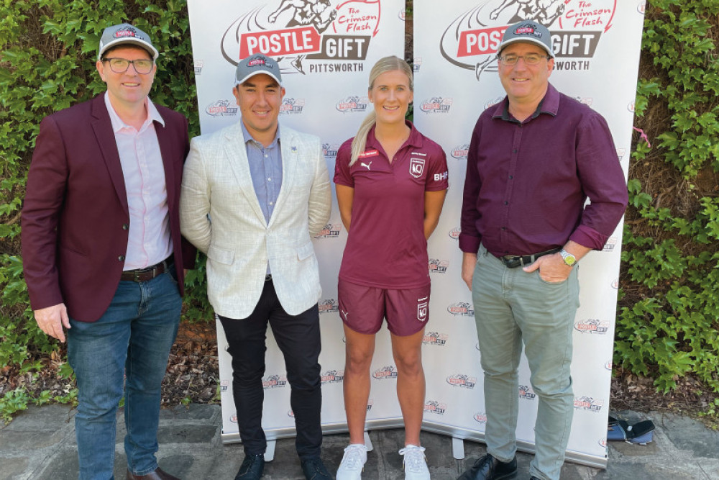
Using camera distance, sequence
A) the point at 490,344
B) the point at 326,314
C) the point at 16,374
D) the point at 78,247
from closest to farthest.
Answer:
the point at 78,247 < the point at 490,344 < the point at 326,314 < the point at 16,374

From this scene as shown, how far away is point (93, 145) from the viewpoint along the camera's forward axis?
90.6 inches

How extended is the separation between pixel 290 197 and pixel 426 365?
56.6 inches

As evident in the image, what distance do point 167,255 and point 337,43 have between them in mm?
1495

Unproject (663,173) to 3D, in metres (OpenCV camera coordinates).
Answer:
(2.04, -0.44, 3.66)

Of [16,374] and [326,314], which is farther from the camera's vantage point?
[16,374]

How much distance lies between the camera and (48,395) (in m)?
3.82

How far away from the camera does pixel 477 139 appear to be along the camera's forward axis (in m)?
2.77

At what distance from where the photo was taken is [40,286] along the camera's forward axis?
2299mm

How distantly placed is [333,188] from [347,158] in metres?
0.55

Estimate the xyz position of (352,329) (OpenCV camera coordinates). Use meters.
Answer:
(-0.04, 0.47, 2.87)

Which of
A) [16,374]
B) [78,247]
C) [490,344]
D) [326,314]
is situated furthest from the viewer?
[16,374]

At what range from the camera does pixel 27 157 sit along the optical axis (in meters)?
3.80

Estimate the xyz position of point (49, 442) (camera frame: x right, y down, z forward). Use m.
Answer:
(-1.93, 1.26, 3.38)

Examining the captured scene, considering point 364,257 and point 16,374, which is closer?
point 364,257

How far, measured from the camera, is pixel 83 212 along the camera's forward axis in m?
2.35

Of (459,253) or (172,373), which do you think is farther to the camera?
(172,373)

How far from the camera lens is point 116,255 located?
2.40 metres

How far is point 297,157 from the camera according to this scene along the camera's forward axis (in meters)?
2.74

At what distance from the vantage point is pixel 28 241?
7.52ft

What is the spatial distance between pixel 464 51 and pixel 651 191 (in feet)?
5.62

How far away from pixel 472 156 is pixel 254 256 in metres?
1.22

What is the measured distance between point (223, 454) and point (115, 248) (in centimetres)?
157
